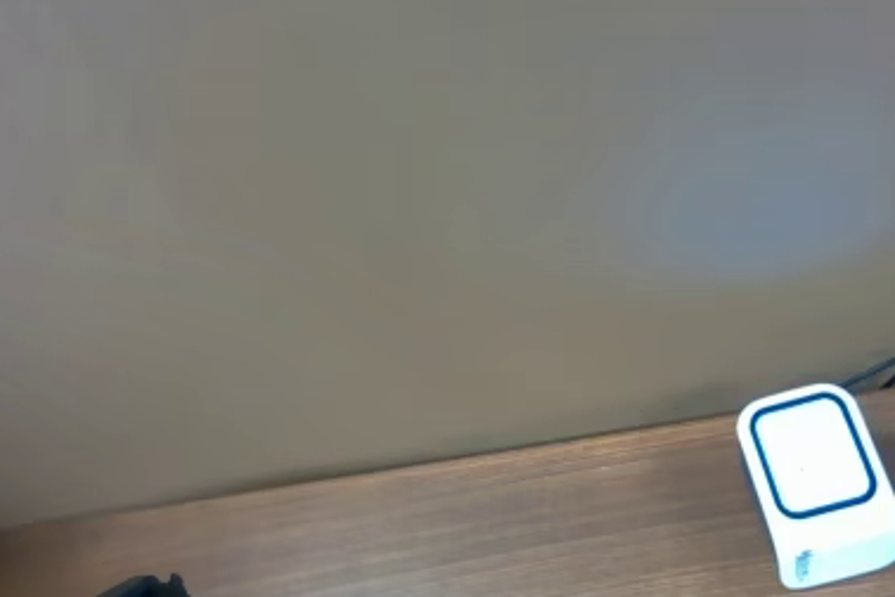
Q1. What width must the gripper clear to close on the rounded white scanner at <829, 505> in cm? Number only.
A1. 9.0

Q2. From the camera, how far is the rounded white scanner at <829, 505> in cm? Number only.
A2. 53.1

Q3. How long would the rounded white scanner at <829, 505> be if I held it up to a ruler in cm? Number only.
A3. 14.0

